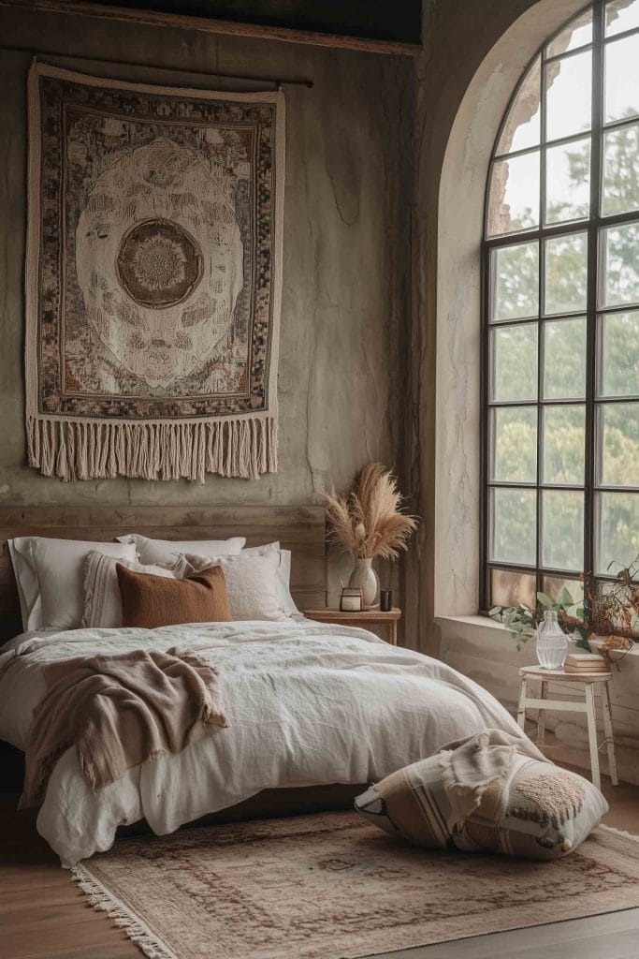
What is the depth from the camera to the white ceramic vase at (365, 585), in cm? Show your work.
Opposite edges: (361, 559), (364, 609)
Actual size across the line of sight ≈ 26.3 cm
Apparent size = √((364 − 361)² + (609 − 559)²) = 50 px
Focal length ≈ 1180 px
Distance from the camera = focal length × actual size ÷ apparent size = 1180 × 26.3 ÷ 50 = 620.7 cm
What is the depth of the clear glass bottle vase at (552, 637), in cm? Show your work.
Opposite edges: (553, 610), (550, 670)
Actual size across the line of sight ≈ 25.6 cm
Apparent size = √((553 − 550)² + (670 − 610)²) = 60 px
Distance from the camera = focal length × actual size ÷ apparent size = 1180 × 25.6 ÷ 60 = 503.5 cm
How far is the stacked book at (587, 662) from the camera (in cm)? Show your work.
Opposite edges: (564, 664), (609, 664)
Actual size across the line of sight ≈ 18.5 cm
Apparent size = 609 − 564 = 45 px
Distance from the camera = focal length × actual size ÷ apparent size = 1180 × 18.5 ÷ 45 = 485.1 cm
